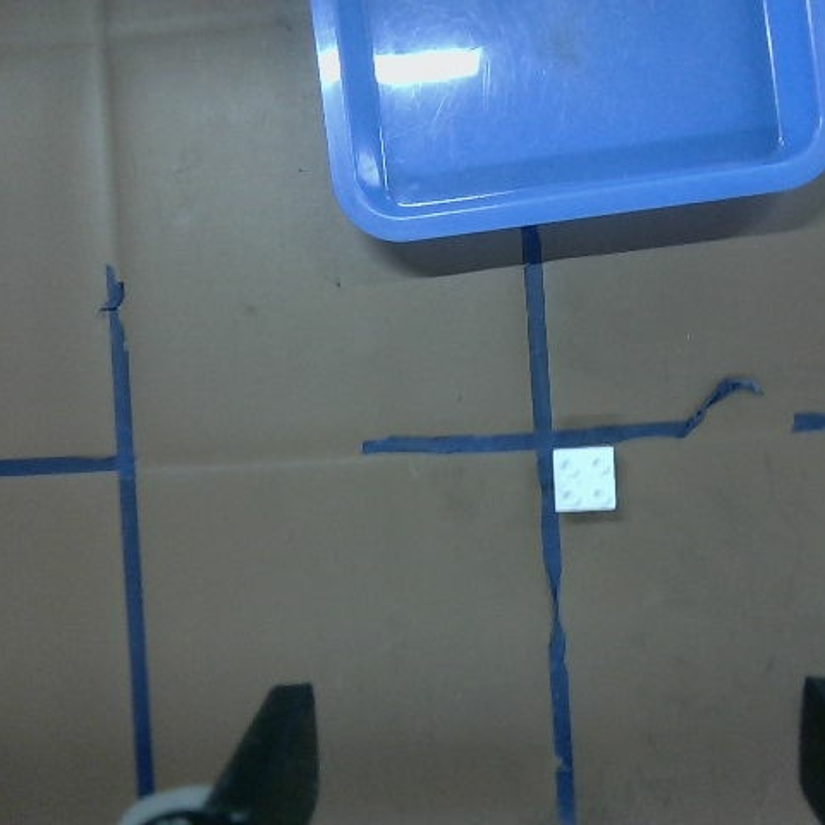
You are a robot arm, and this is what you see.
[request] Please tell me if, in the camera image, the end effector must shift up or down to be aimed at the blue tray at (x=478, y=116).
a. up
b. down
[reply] a.
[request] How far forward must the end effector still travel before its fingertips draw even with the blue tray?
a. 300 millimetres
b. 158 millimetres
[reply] a.
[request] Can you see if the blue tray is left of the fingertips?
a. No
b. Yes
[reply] b.
